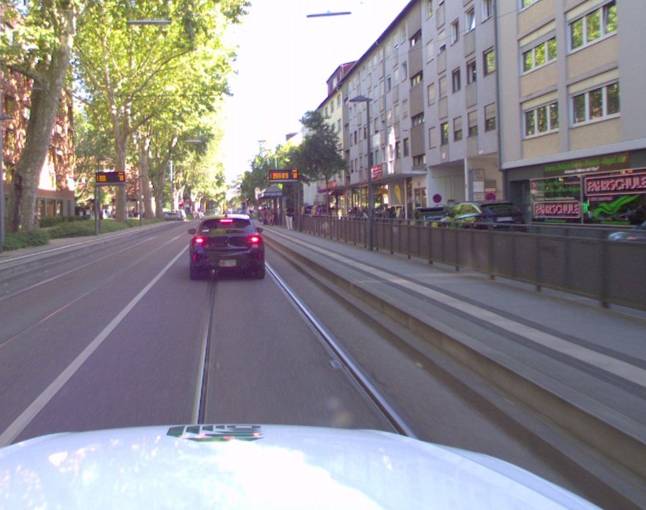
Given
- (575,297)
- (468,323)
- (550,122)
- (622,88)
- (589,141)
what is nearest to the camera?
(468,323)

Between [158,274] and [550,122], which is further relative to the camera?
[550,122]

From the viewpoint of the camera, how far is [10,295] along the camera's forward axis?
33.2 ft

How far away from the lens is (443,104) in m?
36.3

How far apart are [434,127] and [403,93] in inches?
264

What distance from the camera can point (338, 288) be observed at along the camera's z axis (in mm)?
10239

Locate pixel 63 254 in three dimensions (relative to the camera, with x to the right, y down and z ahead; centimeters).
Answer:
(-815, 2, 1679)

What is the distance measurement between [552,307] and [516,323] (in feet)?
4.48

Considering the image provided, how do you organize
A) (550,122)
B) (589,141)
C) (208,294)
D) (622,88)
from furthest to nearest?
(550,122)
(589,141)
(622,88)
(208,294)

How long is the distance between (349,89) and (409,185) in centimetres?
2110

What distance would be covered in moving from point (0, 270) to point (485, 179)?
27.3 metres

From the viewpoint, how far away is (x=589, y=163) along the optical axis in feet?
76.9

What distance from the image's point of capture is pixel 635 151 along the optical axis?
21.1m

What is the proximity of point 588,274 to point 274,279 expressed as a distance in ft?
21.2

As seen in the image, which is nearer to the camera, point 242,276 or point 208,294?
point 208,294

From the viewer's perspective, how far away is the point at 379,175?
46.2 meters

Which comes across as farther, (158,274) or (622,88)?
(622,88)

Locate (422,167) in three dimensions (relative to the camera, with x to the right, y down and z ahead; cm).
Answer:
(624, -596, 4054)

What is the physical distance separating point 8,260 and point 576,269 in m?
12.6

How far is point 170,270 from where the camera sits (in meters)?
14.3

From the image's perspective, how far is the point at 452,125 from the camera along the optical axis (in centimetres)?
3532

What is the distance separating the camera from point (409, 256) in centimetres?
1476

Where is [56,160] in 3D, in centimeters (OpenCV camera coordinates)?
(-3102, -1078, 6144)
